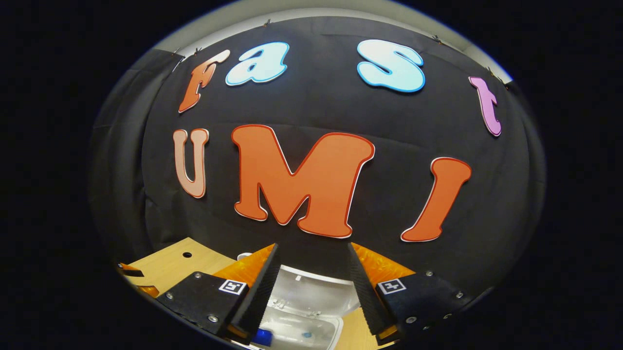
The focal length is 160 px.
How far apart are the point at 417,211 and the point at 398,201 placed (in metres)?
0.065

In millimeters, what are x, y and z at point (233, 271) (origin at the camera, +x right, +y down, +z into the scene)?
(-54, 66, 91)

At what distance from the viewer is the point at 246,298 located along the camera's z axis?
6.1cm

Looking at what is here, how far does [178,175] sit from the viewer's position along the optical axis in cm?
44.9

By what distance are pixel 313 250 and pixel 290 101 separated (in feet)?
1.380

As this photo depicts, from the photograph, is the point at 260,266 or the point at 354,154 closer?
the point at 260,266

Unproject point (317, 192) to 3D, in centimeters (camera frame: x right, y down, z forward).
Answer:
(1.6, 0.5, 34.5)

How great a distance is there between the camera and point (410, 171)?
11.43 inches

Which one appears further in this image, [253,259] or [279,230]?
[279,230]

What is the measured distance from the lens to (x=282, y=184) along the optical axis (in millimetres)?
357

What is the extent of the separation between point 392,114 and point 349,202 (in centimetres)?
23.4

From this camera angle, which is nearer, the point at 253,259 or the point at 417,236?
the point at 253,259

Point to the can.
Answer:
[264, 337]

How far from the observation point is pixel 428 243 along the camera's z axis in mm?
332

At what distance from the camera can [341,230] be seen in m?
0.364

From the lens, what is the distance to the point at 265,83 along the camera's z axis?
0.963ft

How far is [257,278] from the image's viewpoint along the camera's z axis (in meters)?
0.086

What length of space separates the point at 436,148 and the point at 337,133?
0.228m
